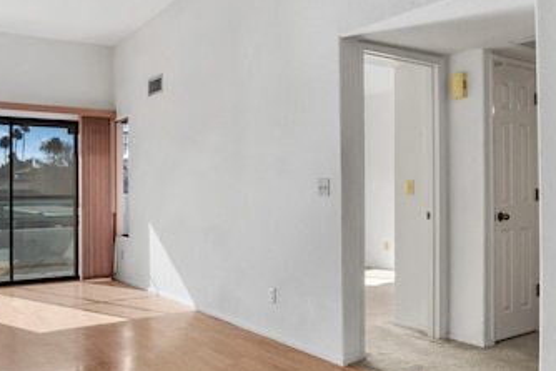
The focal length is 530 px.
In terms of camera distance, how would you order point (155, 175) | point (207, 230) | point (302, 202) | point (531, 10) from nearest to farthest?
point (531, 10) → point (302, 202) → point (207, 230) → point (155, 175)

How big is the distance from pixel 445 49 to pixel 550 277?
6.70 feet

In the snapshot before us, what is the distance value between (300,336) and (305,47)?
2.06m

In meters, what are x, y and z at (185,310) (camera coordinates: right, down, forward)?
(-0.91, 1.22, 5.03)

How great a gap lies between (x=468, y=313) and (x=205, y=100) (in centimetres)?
284

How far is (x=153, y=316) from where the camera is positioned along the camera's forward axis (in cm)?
472

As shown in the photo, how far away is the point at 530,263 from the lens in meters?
4.34

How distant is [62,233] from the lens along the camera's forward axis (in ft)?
22.0

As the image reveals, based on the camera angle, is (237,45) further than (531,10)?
Yes

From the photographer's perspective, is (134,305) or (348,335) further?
(134,305)

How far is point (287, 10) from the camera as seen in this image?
3.99 metres

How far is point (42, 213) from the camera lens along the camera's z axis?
21.5ft

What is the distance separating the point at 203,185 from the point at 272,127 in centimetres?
117

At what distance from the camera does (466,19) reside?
3.28 metres

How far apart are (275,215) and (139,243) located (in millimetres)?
2793

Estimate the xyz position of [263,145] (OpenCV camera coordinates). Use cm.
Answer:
(-13, -31, 420)

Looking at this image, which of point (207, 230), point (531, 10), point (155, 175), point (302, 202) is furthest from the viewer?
point (155, 175)

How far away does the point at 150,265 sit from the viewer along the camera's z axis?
5.94 m

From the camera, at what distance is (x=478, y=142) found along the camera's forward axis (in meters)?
4.00

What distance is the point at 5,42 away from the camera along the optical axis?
6206 mm

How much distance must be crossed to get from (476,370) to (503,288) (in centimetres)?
87

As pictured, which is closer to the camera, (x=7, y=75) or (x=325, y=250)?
(x=325, y=250)

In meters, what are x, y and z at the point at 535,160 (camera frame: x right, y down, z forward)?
(1.96, -0.18, 4.38)
